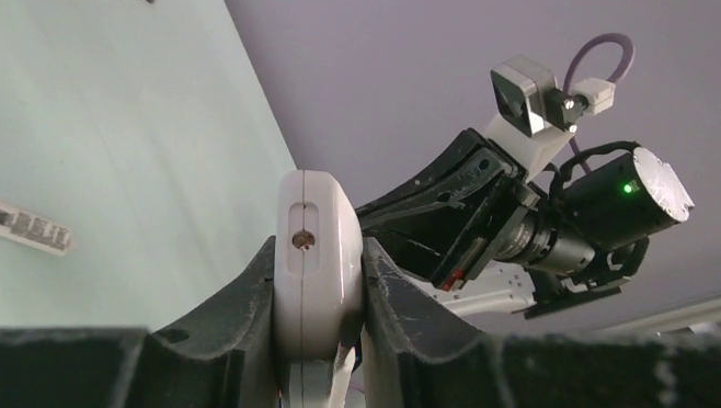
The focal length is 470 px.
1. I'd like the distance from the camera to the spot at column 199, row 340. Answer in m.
Looks like 0.073 m.
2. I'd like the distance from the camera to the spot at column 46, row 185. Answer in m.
Looks like 0.331 m.
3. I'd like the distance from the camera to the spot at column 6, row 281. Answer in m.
Looks like 0.279 m.
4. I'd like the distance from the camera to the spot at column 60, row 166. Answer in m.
Looks like 0.349 m.
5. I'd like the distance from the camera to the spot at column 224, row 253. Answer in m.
Looks like 0.517 m.
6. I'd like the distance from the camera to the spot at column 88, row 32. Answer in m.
Looks like 0.432 m.
